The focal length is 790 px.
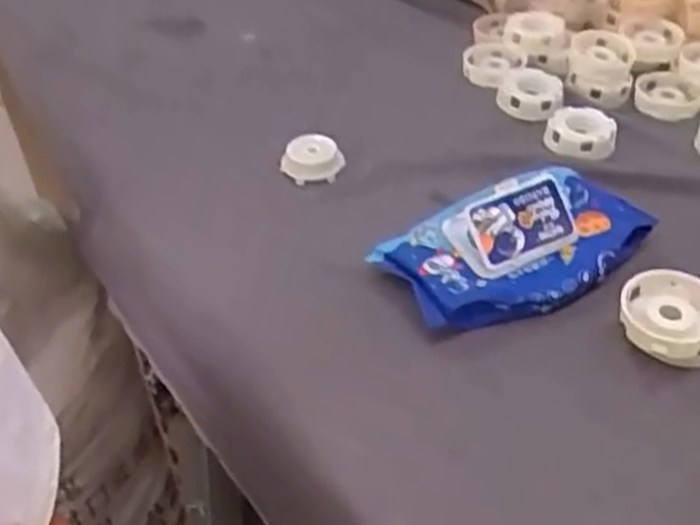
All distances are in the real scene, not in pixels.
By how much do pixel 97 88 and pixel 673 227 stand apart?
0.52 meters

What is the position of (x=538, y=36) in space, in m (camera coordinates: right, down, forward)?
(0.184, -0.221, 0.773)

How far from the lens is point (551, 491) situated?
0.46 meters

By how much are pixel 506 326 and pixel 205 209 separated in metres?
0.27

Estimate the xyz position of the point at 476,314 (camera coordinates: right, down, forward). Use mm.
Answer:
(88, 36, 552)

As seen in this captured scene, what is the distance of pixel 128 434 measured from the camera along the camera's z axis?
89.0cm

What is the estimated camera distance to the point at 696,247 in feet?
2.19

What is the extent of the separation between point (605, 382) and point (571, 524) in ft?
0.39

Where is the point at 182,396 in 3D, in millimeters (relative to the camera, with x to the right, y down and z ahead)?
(-132, 106, 630)

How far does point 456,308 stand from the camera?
540 mm

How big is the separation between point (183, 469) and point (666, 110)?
2.064 ft

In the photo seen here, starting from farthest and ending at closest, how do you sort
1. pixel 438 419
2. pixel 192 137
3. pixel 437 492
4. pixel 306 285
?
pixel 192 137 → pixel 306 285 → pixel 438 419 → pixel 437 492

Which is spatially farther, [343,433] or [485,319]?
[485,319]

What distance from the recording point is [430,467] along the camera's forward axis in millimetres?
480

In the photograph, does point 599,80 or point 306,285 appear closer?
point 306,285

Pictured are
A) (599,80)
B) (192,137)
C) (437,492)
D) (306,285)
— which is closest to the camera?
(437,492)

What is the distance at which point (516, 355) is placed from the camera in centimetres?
55.6

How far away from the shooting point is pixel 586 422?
0.51m

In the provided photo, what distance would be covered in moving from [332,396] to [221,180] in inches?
9.63

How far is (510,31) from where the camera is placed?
80.7cm

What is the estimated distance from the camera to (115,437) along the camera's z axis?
34.88 inches

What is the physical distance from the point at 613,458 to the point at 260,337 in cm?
25.0

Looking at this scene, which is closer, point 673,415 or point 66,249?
point 673,415
